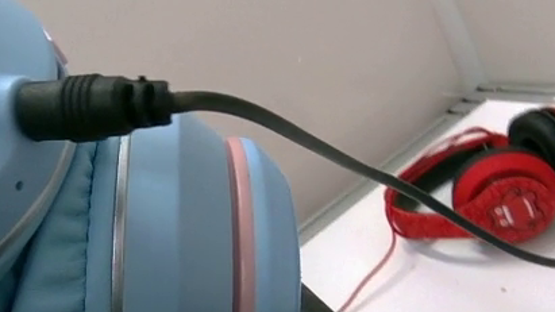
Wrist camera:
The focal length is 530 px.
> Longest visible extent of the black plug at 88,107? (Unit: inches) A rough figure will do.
Approx. 1 in
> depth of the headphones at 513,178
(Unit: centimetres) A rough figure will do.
Approx. 44 cm
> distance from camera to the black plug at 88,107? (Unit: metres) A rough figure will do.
Approx. 0.08 m
